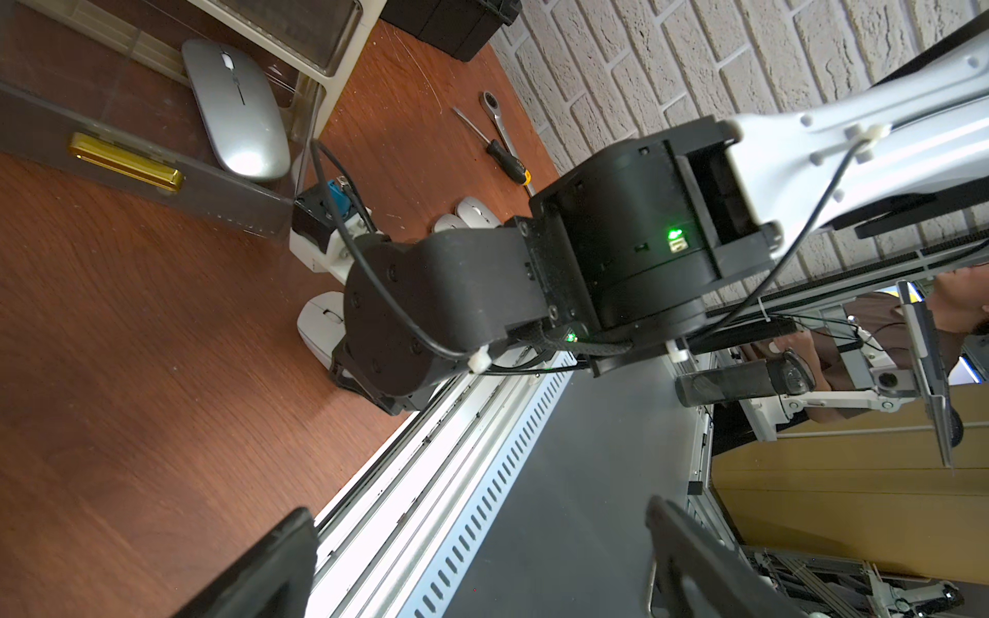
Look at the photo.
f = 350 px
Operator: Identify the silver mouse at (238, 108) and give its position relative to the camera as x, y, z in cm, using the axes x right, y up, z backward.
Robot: [-19.1, 15.1, -26.7]
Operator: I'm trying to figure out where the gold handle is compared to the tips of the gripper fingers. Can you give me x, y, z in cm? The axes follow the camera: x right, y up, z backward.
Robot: [-22.9, 14.2, -10.5]
